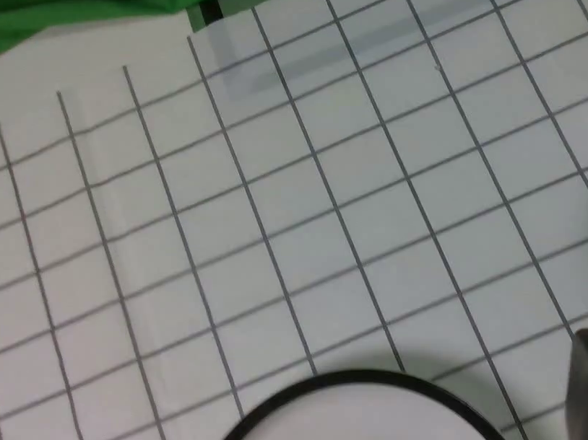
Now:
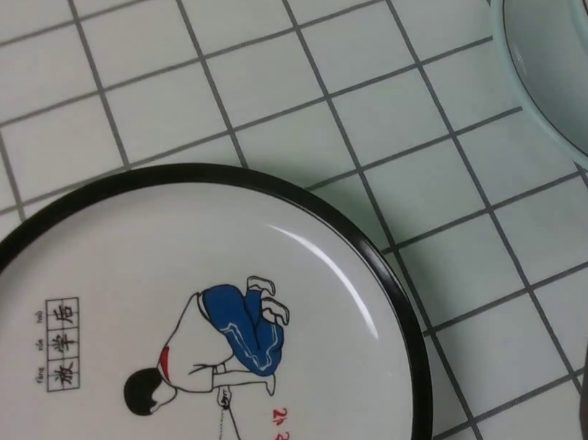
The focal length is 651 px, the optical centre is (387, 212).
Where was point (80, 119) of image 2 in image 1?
[272, 319]
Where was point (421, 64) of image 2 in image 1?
[537, 262]
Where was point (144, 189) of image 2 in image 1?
[326, 389]
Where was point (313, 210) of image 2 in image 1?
[454, 409]
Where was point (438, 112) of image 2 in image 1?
[553, 305]
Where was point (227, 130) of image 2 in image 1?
[382, 325]
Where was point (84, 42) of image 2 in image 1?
[272, 256]
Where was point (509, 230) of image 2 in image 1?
out of view
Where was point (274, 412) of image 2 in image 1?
out of view
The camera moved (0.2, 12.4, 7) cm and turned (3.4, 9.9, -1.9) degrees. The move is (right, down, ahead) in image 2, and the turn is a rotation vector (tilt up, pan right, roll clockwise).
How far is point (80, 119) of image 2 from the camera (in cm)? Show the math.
In image 1: (272, 319)
Lens distortion: small
Without the rotation = (272, 319) rotated by (-3.4, -9.9, 1.9) degrees = (144, 359)
Shift in y = 359 - 119 = 240 px
Pixels from centre = 359 - 212 = 147 px
Depth = (focal length * move down - pixels from centre * move ahead) / shift = (651 * 12.4 - 147 * 7) / 240 = (8072.4 - 1029) / 240 = 7043.4 / 240 = 29.3 cm
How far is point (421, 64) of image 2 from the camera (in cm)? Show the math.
In image 1: (537, 262)
Lens distortion: small
Without the rotation = (537, 262) rotated by (-3.4, -9.9, 1.9) degrees = (420, 303)
Shift in y = 303 - 64 = 239 px
Pixels from centre = 303 - 212 = 91 px
Depth = (focal length * move down - pixels from centre * move ahead) / shift = (651 * 12.4 - 91 * 7) / 239 = (8072.4 - 637) / 239 = 7435.4 / 239 = 31.1 cm
